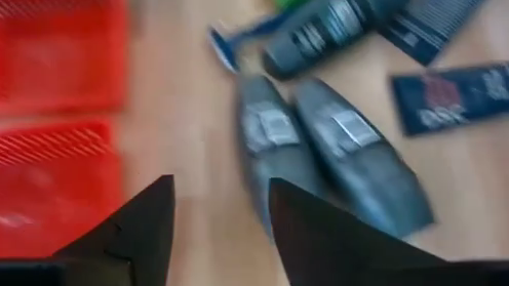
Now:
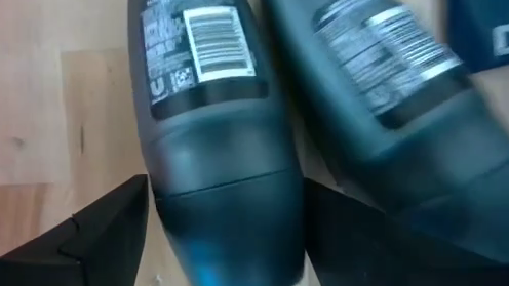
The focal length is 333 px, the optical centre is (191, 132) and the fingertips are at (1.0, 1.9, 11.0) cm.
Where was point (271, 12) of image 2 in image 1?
[296, 110]
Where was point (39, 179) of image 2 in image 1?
[189, 196]
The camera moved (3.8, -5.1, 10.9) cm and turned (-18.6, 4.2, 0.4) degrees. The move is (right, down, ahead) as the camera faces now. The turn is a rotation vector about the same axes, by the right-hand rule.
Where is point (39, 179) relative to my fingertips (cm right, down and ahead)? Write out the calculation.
In image 1: (189, 196)
Lens distortion: small
With the camera's turn undone = (189, 196) rotated by (18.6, -4.2, -0.4) degrees = (165, 87)
Parallax in x = 165 - 39 = 126 px
Pixels from centre = 165 - 191 = -26 px
Depth = (focal length · move right - pixels from centre · move ahead) / parallax = (333 · 3.8 - (-26) · 10.9) / 126 = (1265.4 - (-283.4)) / 126 = 1548.8 / 126 = 12.3 cm
Right of the camera = (x - centre x) · depth / focal length = (39 - 191) · 12.3 / 333 = -5.6 cm
Down from the camera = (y - centre y) · depth / focal length = (179 - 132) · 12.3 / 333 = 1.7 cm
From the fingertips = (right, down, depth) - fingertips = (-5.6, 1.7, 12.3) - (1.0, 1.9, 11.0) = (-6.6, -0.2, 1.3) cm
Between the fingers? no
